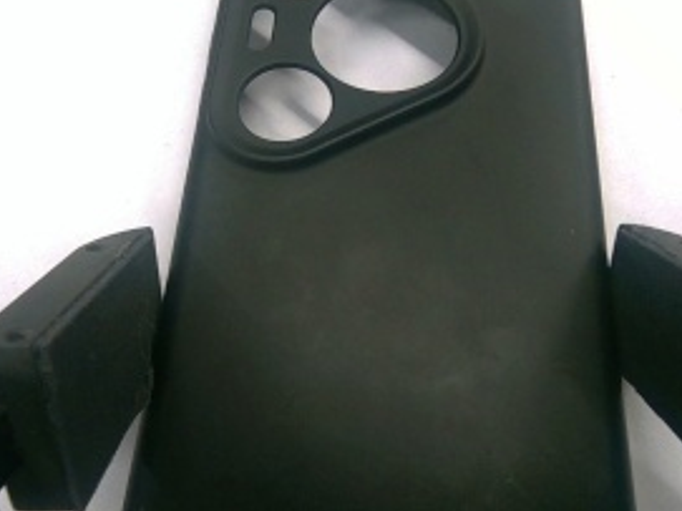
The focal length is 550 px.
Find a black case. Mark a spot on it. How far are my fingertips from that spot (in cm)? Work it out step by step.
Where the fingertips would meet: at (387, 301), depth ≈ 11.2 cm
Black case: at (383, 434), depth ≈ 7.9 cm
Forward = object depth - fingertip depth = 7.9 - 11.2 = -3.3 cm
Right of the fingertips ≈ -0.3 cm
Down from the fingertips ≈ 1.7 cm
Straight-line distance = sqrt(forward^2 + right^2 + down^2) = sqrt((-3.3)^2 + (-0.3)^2 + 1.7^2) = 3.7 cm
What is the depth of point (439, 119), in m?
0.10
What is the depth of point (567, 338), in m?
0.08
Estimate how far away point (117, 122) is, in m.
0.12
